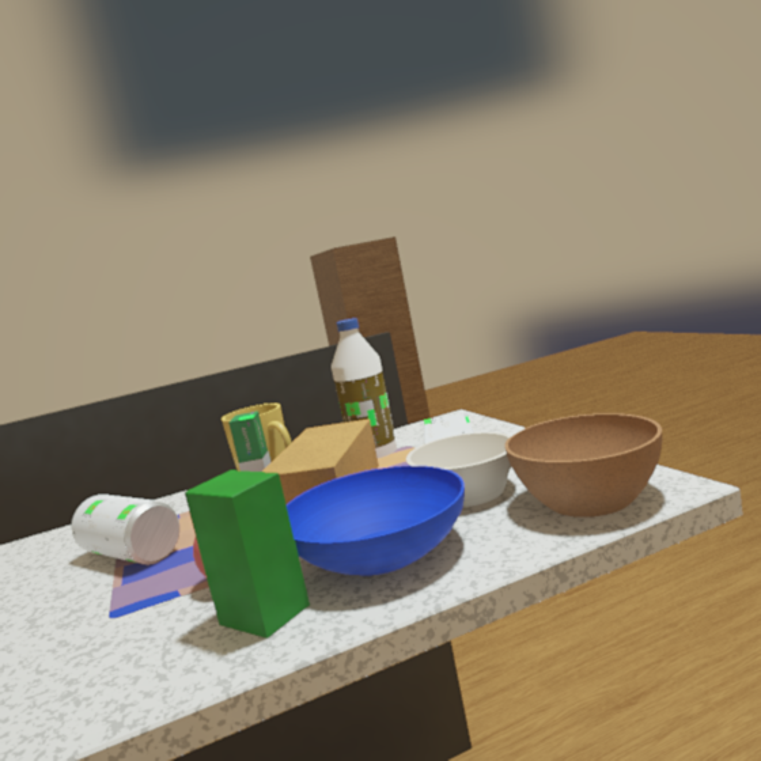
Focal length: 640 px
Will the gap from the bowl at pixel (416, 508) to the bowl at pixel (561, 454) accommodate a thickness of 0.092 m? No.
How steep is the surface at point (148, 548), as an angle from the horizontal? Around 90°.
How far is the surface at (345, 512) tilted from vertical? Around 45°.
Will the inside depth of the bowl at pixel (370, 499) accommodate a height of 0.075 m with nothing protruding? No.
